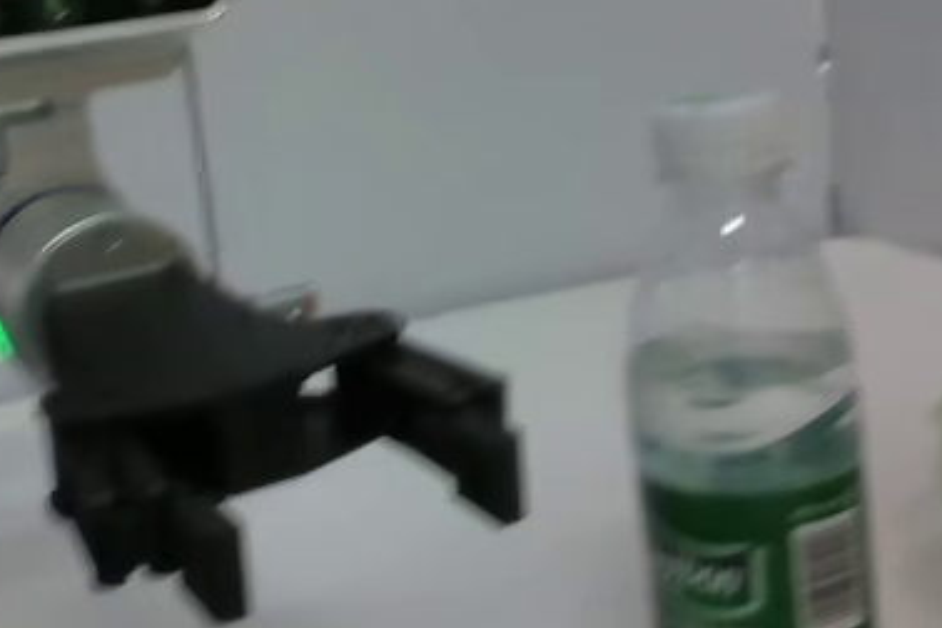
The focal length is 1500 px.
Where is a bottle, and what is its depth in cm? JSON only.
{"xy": [743, 375], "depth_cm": 39.5}
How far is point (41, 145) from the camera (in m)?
0.50
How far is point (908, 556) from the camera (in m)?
0.53
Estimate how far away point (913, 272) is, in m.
0.88
